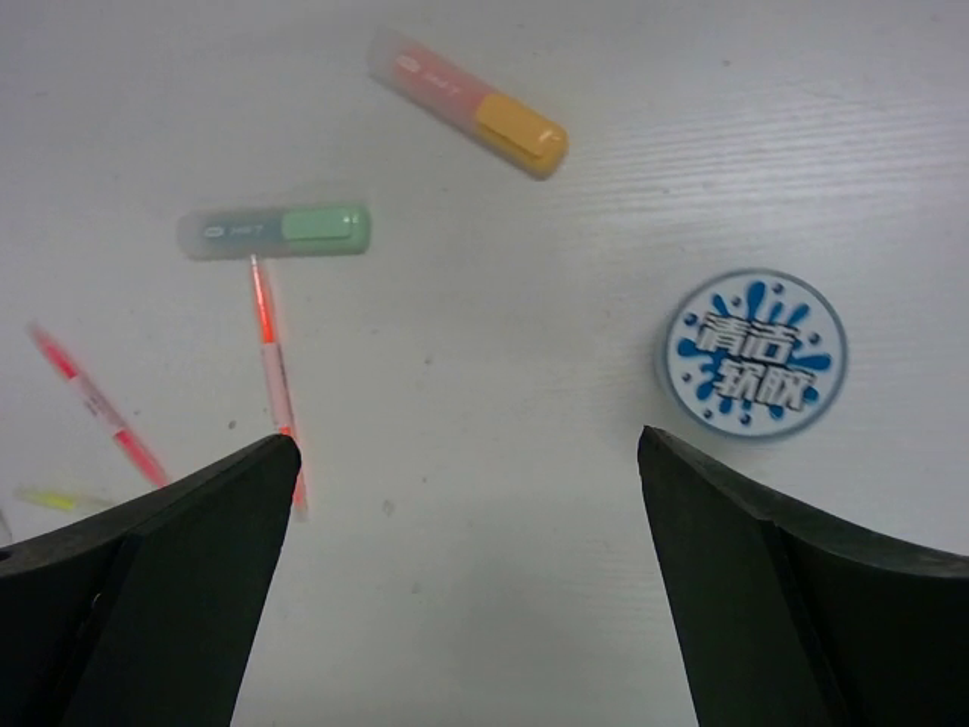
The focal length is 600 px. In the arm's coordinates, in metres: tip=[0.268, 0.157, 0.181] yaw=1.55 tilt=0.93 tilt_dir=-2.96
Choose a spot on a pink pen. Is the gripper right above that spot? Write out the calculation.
Pink pen: at (99, 408)
Going straight down, the gripper lands at: (561, 412)
Error right in the image ≈ -0.288 m
Error up in the image ≈ 0.004 m
Image right, in the arm's axes = (cos(yaw), sin(yaw)) = (cos(1.55), sin(1.55)) = (0.021, 1.000)
Image up, in the arm's axes = (-sin(yaw), cos(yaw)) = (-1.000, 0.021)
Move = error right * image right + error up * image up = -0.288 * (0.021, 1.000) + 0.004 * (-1.000, 0.021) = (-0.010, -0.288) m
New position = tip + move = (0.268, 0.157) + (-0.010, -0.288) = (0.258, -0.131) m
Length of the move = sqrt((-0.010)^2 + (-0.288)^2) = 0.288 m
Lined up (within 0.02 m)? 0.288 >= 0.02, so no
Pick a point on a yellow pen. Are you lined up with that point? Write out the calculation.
Yellow pen: at (533, 143)
Going straight down, the gripper lands at: (561, 412)
Error right in the image ≈ -0.008 m
Error up in the image ≈ 0.131 m
Image right, in the arm's axes = (cos(yaw), sin(yaw)) = (cos(1.55), sin(1.55)) = (0.021, 1.000)
Image up, in the arm's axes = (-sin(yaw), cos(yaw)) = (-1.000, 0.021)
Move = error right * image right + error up * image up = -0.008 * (0.021, 1.000) + 0.131 * (-1.000, 0.021) = (-0.131, -0.005) m
New position = tip + move = (0.268, 0.157) + (-0.131, -0.005) = (0.137, 0.152) m
Length of the move = sqrt((-0.131)^2 + (-0.005)^2) = 0.131 m
Lined up (within 0.02 m)? 0.131 >= 0.02, so no
